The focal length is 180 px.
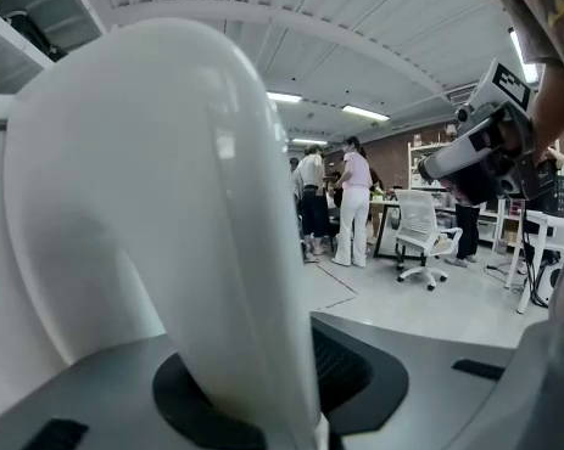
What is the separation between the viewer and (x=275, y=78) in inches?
102.81

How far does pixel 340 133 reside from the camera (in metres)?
4.751

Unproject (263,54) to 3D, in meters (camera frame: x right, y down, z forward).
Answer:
(-0.243, -2.406, 1.987)

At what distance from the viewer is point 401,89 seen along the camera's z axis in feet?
8.678

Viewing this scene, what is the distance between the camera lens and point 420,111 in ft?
10.898

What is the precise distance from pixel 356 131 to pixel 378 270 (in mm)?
4392

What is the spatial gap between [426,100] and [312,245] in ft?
12.752

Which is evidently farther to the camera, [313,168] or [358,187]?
[313,168]

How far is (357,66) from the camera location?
220.5 cm

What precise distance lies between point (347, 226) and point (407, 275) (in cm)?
88.0

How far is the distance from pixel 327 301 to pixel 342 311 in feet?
0.667

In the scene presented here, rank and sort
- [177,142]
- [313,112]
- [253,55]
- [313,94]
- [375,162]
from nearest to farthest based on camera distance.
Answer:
[177,142], [253,55], [313,94], [313,112], [375,162]

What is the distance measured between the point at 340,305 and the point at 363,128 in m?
4.929

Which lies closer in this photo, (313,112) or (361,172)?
(361,172)

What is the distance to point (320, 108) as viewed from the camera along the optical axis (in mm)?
3741

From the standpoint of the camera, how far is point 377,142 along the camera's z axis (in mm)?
4687

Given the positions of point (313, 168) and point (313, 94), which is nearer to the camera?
point (313, 168)

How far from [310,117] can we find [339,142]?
1.060m

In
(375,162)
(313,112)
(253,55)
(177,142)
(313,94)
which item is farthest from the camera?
(375,162)

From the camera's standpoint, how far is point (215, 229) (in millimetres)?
37

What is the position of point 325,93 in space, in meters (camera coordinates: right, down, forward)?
(0.879, -2.600, 3.085)

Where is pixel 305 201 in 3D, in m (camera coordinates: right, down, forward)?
(0.318, -0.325, 2.482)

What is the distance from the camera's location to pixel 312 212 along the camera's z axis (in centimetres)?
248.3
